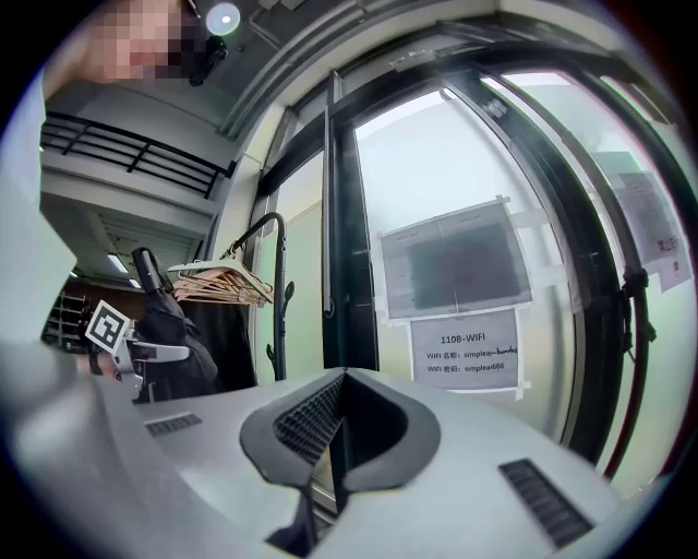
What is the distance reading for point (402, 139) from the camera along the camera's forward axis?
1.922 ft

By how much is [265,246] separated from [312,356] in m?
0.914

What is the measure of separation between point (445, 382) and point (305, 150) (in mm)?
1580

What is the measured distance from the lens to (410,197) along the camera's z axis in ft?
1.754

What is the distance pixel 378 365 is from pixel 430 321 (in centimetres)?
22.1

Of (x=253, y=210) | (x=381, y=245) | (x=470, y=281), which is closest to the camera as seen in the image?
(x=470, y=281)

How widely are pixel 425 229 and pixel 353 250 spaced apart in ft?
0.889

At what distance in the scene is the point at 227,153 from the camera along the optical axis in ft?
6.487

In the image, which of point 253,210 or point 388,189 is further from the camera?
point 253,210

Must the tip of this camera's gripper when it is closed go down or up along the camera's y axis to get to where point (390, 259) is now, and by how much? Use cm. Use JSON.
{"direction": "up", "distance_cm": 13.4}

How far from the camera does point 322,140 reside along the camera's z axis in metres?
0.964

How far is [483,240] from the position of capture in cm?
38.1

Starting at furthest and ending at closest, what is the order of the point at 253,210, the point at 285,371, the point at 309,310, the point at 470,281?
1. the point at 253,210
2. the point at 309,310
3. the point at 470,281
4. the point at 285,371

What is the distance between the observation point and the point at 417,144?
542mm

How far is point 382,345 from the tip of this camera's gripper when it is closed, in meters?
0.451

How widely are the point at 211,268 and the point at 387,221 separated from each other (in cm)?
65.8

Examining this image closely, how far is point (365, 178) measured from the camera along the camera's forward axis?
26.44 inches

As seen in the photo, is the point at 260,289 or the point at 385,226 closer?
the point at 385,226

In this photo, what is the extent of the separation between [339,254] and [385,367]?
430 mm

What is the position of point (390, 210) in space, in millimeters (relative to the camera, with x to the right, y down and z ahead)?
(158, -273, 574)

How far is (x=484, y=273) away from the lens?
371 millimetres

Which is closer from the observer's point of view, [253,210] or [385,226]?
[385,226]

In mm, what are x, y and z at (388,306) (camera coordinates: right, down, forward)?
(131, 75, 524)

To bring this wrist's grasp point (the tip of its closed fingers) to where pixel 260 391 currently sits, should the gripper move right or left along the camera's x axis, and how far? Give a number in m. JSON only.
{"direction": "left", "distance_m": 0.039}

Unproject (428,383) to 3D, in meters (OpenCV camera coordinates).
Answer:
(0.232, 0.293, 0.409)

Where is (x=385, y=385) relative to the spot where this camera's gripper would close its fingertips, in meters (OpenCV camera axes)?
(0.027, 0.004, -0.025)

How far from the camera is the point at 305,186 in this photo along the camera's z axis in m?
1.041
